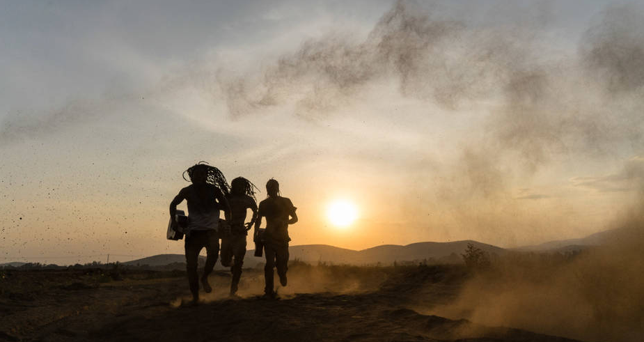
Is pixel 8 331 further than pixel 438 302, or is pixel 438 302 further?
pixel 438 302

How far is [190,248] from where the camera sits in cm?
865

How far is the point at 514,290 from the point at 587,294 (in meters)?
1.52

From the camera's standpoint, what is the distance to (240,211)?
9.76 metres

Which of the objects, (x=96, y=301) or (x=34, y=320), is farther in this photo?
(x=96, y=301)

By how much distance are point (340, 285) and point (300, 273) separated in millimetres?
4617

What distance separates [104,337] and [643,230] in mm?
10388

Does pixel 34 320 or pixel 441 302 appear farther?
pixel 441 302

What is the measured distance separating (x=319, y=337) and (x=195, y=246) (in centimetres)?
392

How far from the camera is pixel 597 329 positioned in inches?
244

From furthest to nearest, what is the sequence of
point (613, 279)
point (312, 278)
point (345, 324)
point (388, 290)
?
point (312, 278)
point (388, 290)
point (613, 279)
point (345, 324)

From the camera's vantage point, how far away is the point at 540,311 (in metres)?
7.04

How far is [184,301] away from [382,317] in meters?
3.85

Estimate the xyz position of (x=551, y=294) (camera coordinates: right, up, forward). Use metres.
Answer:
(3.78, -2.05, 8.03)

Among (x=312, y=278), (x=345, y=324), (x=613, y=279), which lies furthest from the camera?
(x=312, y=278)

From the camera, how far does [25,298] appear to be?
925 centimetres

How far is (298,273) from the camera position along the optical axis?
705 inches

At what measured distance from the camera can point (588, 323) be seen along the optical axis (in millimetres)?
6412

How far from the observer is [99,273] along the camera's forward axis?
62.6ft

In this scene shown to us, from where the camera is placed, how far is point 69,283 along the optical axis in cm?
1357

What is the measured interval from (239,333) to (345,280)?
9587 mm

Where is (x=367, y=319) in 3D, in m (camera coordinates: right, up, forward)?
(0.61, -2.00, 6.52)

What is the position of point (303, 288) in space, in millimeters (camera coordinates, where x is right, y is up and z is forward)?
(-456, -2948, 12086)
